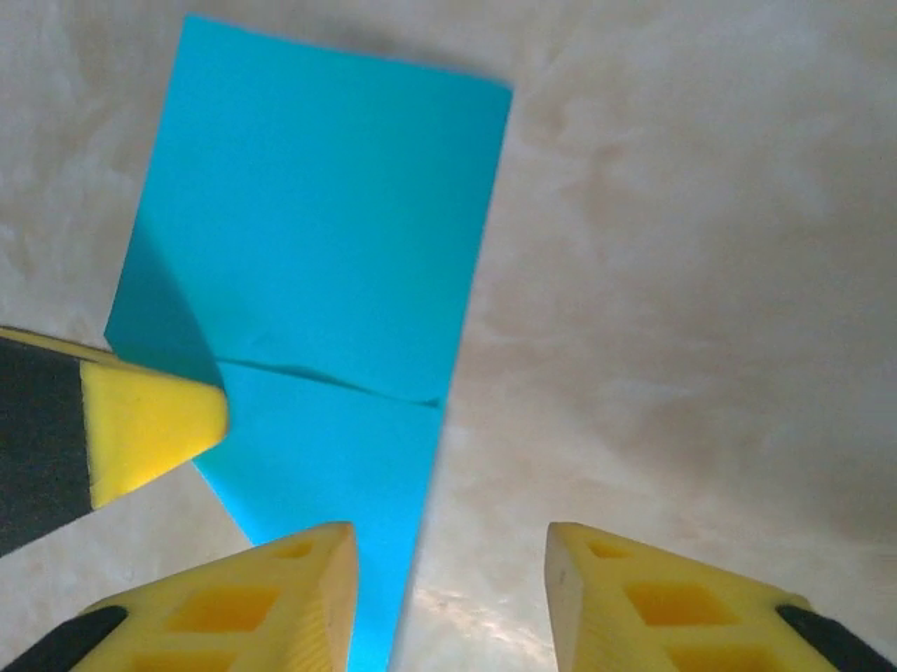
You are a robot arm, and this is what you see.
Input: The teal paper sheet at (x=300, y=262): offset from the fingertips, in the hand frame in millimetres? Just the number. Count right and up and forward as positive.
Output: -46, +21, +95
